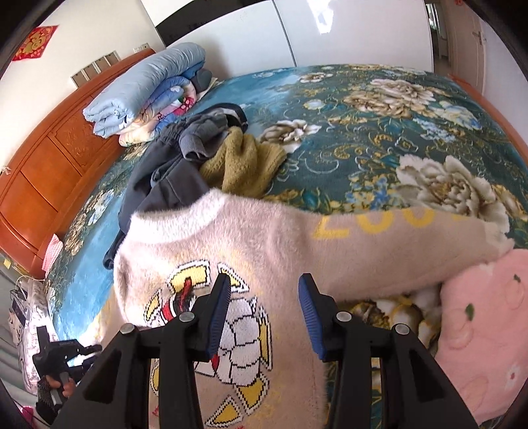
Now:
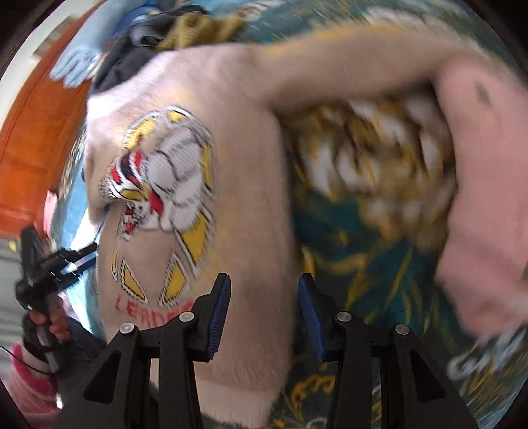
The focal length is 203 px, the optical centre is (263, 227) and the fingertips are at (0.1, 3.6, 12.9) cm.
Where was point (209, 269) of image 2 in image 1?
[262, 412]
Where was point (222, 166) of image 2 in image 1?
[277, 346]
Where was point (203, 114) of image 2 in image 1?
[259, 291]
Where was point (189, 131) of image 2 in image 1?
[248, 305]
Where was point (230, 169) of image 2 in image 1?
[286, 351]
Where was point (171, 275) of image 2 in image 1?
[223, 409]
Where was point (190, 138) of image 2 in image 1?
[249, 313]
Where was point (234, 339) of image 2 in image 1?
out of view
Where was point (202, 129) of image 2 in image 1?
[258, 306]
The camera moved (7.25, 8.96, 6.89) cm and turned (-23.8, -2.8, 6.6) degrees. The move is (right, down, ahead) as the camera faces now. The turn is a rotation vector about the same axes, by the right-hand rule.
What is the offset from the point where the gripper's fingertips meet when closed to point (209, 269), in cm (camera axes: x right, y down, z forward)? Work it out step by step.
Same point in image 1: (262, 412)
Lens distortion: too large to triangulate
Depth ≈ 15.1 cm
Right of the camera ≈ -4.2 cm
Down from the camera ≈ 3.3 cm
Offset = (right, down, depth) - fingertips = (-4.2, 3.3, 15.1) - (0.1, 3.6, 12.9) = (-4.3, -0.3, 2.2) cm
Is that point where the fingertips would close? no
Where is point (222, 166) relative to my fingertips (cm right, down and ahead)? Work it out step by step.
Same point in image 1: (277, 346)
Lens distortion: too large to triangulate
Depth ≈ 15.9 cm
Right of the camera ≈ -3.3 cm
Down from the camera ≈ -5.0 cm
Offset = (right, down, depth) - fingertips = (-3.3, -5.0, 15.9) - (0.1, 3.6, 12.9) = (-3.4, -8.6, 3.0) cm
Is that point where the fingertips would close? no
